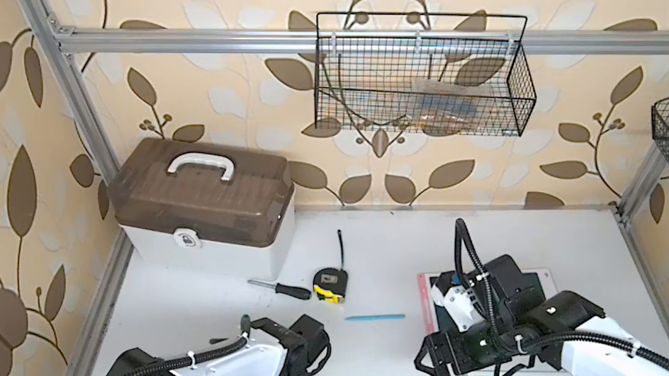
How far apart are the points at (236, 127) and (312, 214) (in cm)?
26.7
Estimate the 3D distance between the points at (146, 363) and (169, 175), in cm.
58.0
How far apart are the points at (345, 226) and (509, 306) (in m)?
0.615
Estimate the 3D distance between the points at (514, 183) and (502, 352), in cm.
64.7
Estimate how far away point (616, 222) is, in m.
1.218
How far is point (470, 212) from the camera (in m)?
1.228
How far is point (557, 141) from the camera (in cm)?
111.9
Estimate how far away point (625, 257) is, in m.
1.148
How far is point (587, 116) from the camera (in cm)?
107.2
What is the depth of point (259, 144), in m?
1.131
